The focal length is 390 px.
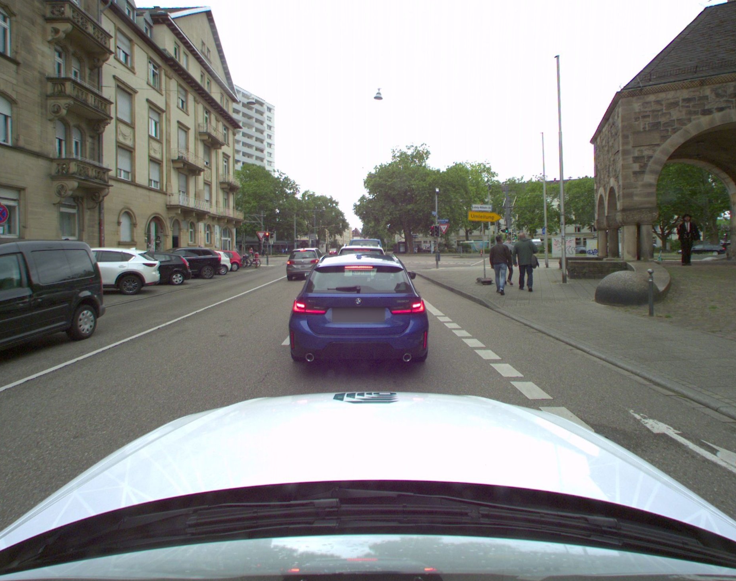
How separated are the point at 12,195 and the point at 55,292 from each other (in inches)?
548

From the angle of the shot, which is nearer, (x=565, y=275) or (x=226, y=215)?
(x=565, y=275)

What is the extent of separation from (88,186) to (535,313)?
69.2ft

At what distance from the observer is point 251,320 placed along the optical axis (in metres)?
8.46

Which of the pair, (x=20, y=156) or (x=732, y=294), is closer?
(x=732, y=294)

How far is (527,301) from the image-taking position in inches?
399

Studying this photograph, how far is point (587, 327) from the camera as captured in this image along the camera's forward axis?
7.19 meters

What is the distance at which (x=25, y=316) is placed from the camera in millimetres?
5684

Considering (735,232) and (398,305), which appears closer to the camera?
(398,305)

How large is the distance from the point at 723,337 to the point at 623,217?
9.22 meters

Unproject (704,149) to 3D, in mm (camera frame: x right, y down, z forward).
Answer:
(14613, -6081, 16529)

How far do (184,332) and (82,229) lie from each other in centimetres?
1678

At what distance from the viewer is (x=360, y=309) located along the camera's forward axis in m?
4.49

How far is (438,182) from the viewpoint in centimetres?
6528

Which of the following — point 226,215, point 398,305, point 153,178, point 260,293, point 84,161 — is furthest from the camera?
point 226,215

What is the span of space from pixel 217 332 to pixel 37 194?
1581cm

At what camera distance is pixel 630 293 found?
8869mm

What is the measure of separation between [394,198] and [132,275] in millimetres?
66315

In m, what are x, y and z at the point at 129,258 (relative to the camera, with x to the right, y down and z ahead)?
(-8.74, -1.19, 13.83)

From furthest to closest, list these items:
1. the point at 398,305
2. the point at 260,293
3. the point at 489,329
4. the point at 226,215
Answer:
the point at 226,215 > the point at 260,293 > the point at 489,329 > the point at 398,305

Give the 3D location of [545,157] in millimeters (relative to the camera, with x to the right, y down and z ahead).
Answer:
(10241, -7641, 21861)

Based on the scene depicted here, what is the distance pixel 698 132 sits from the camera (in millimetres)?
12683

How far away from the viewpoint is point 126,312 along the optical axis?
10236mm
